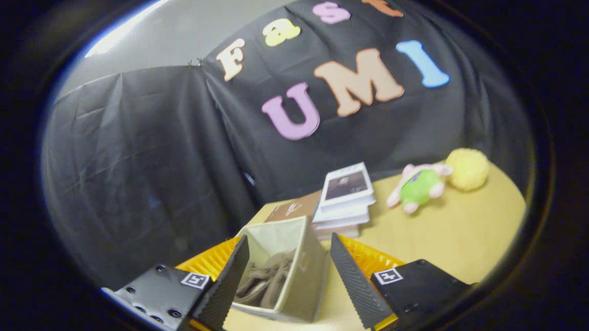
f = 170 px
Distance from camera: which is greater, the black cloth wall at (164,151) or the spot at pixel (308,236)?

The black cloth wall at (164,151)

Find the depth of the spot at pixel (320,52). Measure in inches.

~27.3 in

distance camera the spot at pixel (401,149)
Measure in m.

~0.745 m

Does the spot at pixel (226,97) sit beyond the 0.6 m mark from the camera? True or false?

True

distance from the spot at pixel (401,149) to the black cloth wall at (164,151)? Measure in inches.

~49.3 in

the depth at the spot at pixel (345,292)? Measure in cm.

~24.8 cm

